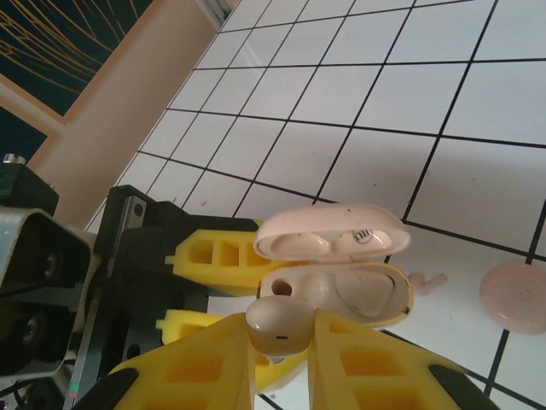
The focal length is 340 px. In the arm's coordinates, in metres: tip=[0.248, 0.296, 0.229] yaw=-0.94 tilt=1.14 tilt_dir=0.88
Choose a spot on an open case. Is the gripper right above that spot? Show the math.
Open case: pixel (341, 291)
Spot straight below the gripper: (280, 333)
Offset right in the image ~ 0.012 m
Offset up in the image ~ 0.017 m
Image right, in the arm's axes = (cos(yaw), sin(yaw)) = (cos(-0.94), sin(-0.94)) = (0.590, -0.808)
Image up, in the arm's axes = (-sin(yaw), cos(yaw)) = (0.808, 0.590)
Move = offset right * image right + offset up * image up = 0.012 * (0.590, -0.808) + 0.017 * (0.808, 0.590) = (0.021, 0.000) m
New position = tip + move = (0.248, 0.296) + (0.021, 0.000) = (0.269, 0.296) m
Length of the move = sqrt(0.021**2 + 0.000**2) = 0.021 m
Lined up (within 0.02 m)? 0.021 >= 0.02, so no
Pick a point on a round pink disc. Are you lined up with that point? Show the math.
Round pink disc: pixel (516, 295)
Spot straight below the gripper: (280, 333)
Offset right in the image ~ 0.085 m
Offset up in the image ~ 0.058 m
Image right, in the arm's axes = (cos(yaw), sin(yaw)) = (cos(-0.94), sin(-0.94)) = (0.590, -0.808)
Image up, in the arm's axes = (-sin(yaw), cos(yaw)) = (0.808, 0.590)
Move = offset right * image right + offset up * image up = 0.085 * (0.590, -0.808) + 0.058 * (0.808, 0.590) = (0.097, -0.034) m
New position = tip + move = (0.248, 0.296) + (0.097, -0.034) = (0.345, 0.262) m
Length of the move = sqrt(0.097**2 + (-0.034)**2) = 0.103 m
Lined up (within 0.02 m)? 0.103 >= 0.02, so no
